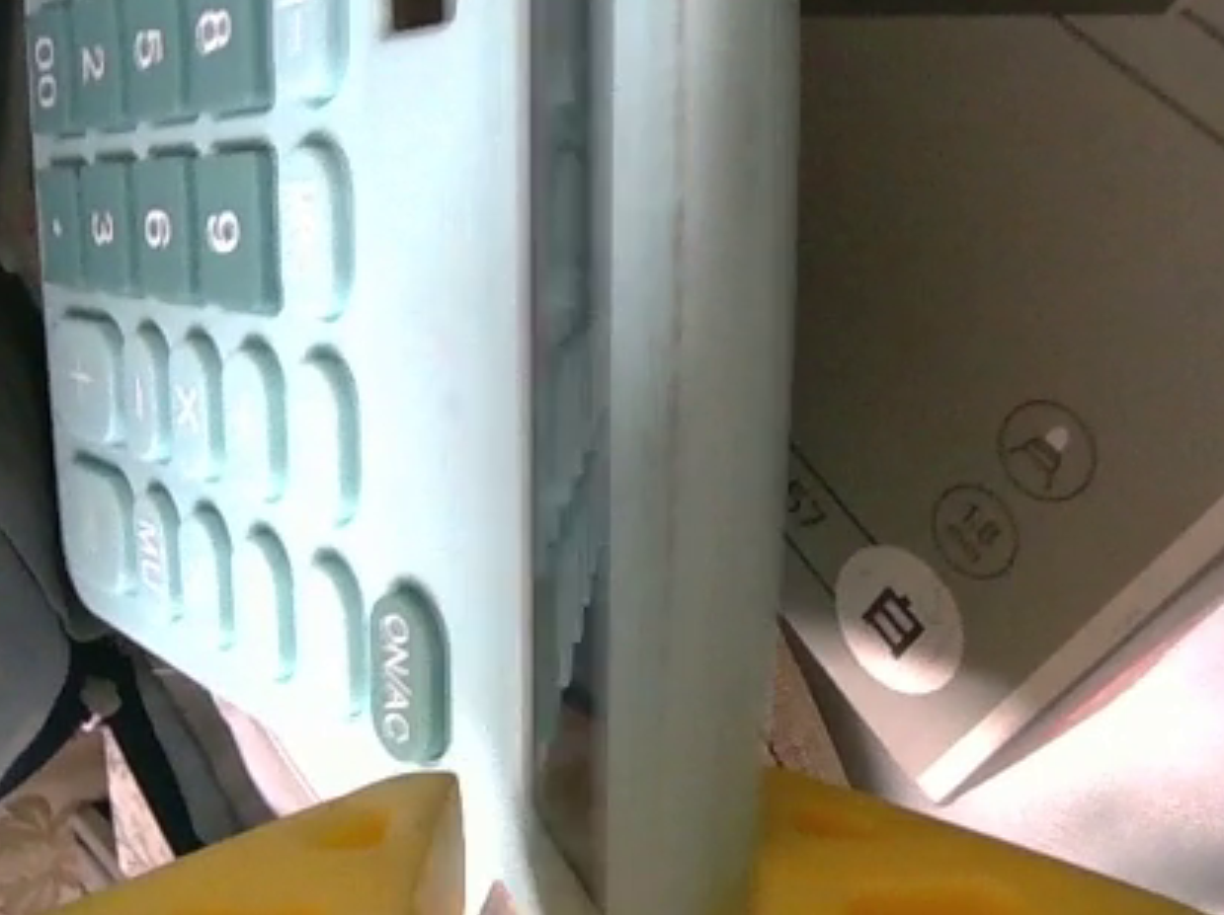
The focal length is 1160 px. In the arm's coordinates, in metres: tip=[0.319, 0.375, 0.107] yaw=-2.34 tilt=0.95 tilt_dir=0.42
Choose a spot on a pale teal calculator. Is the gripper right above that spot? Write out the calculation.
Pale teal calculator: pixel (357, 262)
Where the gripper would land: (586, 821)
Error right in the picture ≈ -0.025 m
Error up in the picture ≈ 0.044 m
Picture right, in the arm's axes = (cos(yaw), sin(yaw)) = (cos(-2.34), sin(-2.34)) = (-0.696, -0.718)
Picture up, in the arm's axes = (-sin(yaw), cos(yaw)) = (0.718, -0.696)
Move = error right × picture right + error up × picture up = -0.025 × (-0.696, -0.718) + 0.044 × (0.718, -0.696) = (0.049, -0.013) m
Target = tip + move = (0.319, 0.375) + (0.049, -0.013) = (0.368, 0.362) m
Distance to move = √(0.049² + (-0.013)²) = 0.051 m
Lined up (within 0.02 m)? 0.051 ≥ 0.02, so no
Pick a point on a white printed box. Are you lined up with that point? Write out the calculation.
White printed box: pixel (1098, 327)
Where the gripper would land: (586, 821)
Error right in the picture ≈ 0.025 m
Error up in the picture ≈ 0.039 m
Picture right, in the arm's axes = (cos(yaw), sin(yaw)) = (cos(-2.34), sin(-2.34)) = (-0.696, -0.718)
Picture up, in the arm's axes = (-sin(yaw), cos(yaw)) = (0.718, -0.696)
Move = error right × picture right + error up × picture up = 0.025 × (-0.696, -0.718) + 0.039 × (0.718, -0.696) = (0.011, -0.045) m
Target = tip + move = (0.319, 0.375) + (0.011, -0.045) = (0.330, 0.330) m
Distance to move = √(0.011² + (-0.045)²) = 0.046 m
Lined up (within 0.02 m)? 0.046 ≥ 0.02, so no
